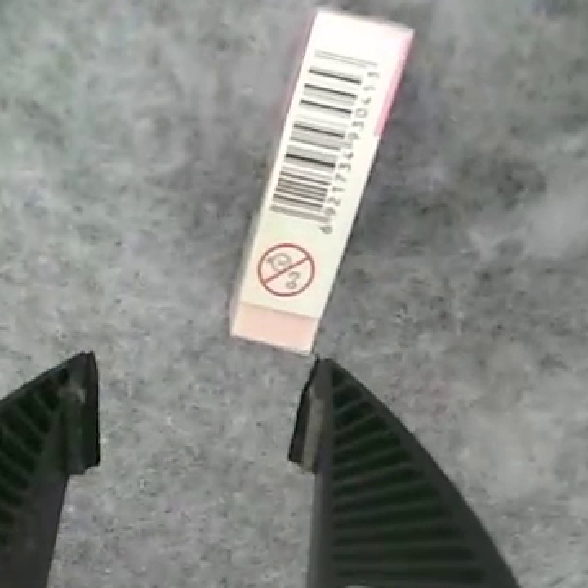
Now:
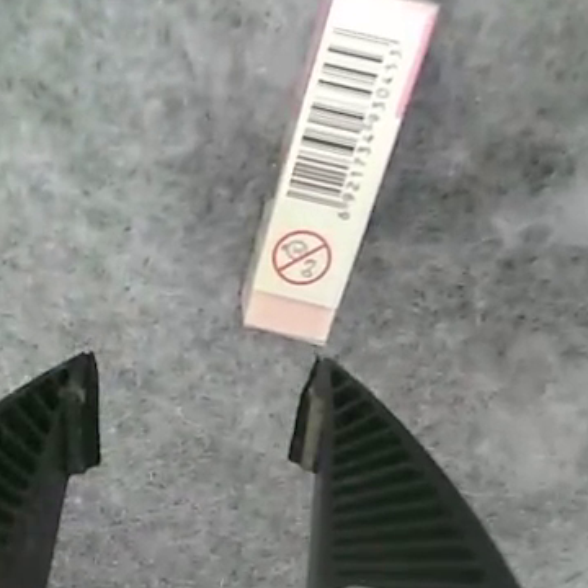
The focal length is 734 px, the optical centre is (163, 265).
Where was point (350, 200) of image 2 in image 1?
[332, 214]
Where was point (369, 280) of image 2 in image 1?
[353, 291]
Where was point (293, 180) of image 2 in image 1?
[276, 195]
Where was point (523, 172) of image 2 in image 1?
[498, 188]
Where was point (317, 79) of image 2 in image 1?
[299, 99]
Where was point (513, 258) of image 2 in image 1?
[490, 271]
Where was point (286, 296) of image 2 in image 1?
[271, 307]
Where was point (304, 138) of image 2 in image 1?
[287, 155]
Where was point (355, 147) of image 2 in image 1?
[336, 164]
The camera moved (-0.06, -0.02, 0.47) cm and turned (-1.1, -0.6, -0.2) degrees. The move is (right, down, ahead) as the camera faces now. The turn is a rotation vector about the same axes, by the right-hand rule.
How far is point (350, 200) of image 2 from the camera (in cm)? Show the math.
Match in image 1: (332, 214)
Lens distortion: small
Corrected for the turn = (332, 214) rotated by (1.1, 0.6, 0.2) degrees = (341, 200)
Disparity in x = 341 - 350 = -9 px, too small to triangulate
Estimated depth ≈ 12.6 cm
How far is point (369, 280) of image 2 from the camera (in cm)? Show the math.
Match in image 1: (353, 291)
Lens distortion: small
Corrected for the turn = (353, 291) rotated by (1.1, 0.6, 0.2) degrees = (361, 278)
Disparity in x = 361 - 369 = -8 px, too small to triangulate
Estimated depth ≈ 14.6 cm
